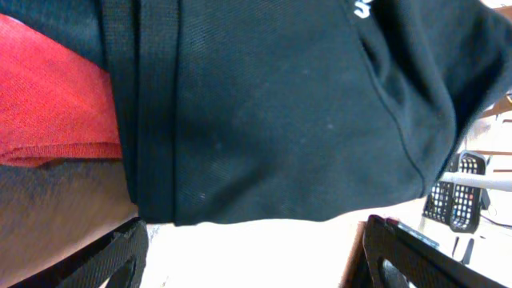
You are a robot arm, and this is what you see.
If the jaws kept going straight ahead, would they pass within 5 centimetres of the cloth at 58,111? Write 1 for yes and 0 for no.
0

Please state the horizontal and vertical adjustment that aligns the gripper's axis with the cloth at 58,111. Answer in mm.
Left 66 millimetres and up 44 millimetres

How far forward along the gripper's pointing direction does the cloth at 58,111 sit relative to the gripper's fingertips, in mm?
11 millimetres

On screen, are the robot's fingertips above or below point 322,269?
Above

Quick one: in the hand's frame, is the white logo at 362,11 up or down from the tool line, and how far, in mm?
Up 77 millimetres

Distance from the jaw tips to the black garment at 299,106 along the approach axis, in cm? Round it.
4 centimetres

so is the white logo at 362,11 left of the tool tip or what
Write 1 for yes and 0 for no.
0

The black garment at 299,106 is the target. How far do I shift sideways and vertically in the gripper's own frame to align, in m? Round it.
Right 0.02 metres and up 0.04 metres

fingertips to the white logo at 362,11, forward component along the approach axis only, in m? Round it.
0.07 metres

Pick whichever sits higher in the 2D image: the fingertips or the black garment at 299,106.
The black garment at 299,106

